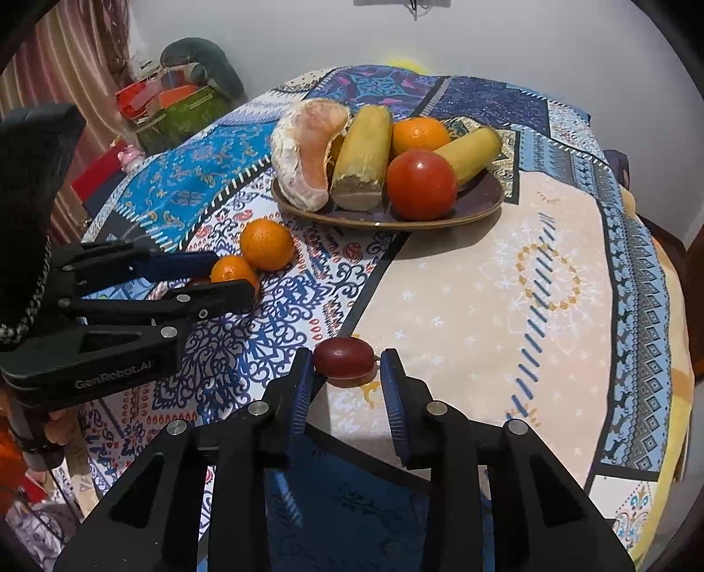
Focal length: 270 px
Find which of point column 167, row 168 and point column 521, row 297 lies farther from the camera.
point column 167, row 168
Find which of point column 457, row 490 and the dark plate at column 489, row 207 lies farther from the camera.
the dark plate at column 489, row 207
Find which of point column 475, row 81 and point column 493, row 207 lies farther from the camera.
point column 475, row 81
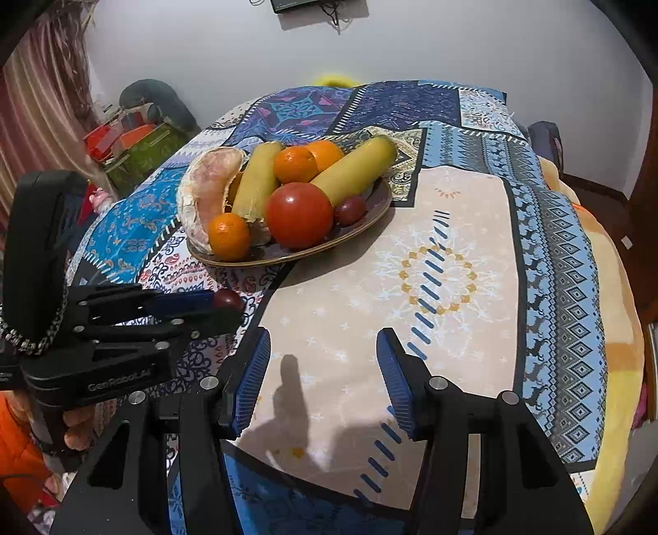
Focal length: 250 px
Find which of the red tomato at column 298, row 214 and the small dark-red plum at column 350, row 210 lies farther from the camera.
the small dark-red plum
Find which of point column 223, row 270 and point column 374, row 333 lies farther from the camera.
point column 223, row 270
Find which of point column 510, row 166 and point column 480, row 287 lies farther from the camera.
point column 510, row 166
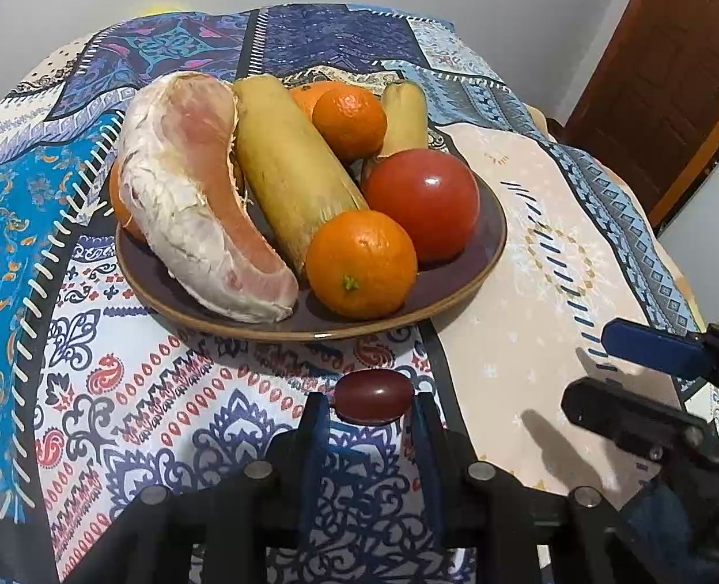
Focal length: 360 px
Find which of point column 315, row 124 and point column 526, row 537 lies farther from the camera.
point column 315, row 124
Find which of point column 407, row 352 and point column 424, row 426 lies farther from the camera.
point column 407, row 352
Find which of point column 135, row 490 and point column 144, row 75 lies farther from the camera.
point column 144, row 75
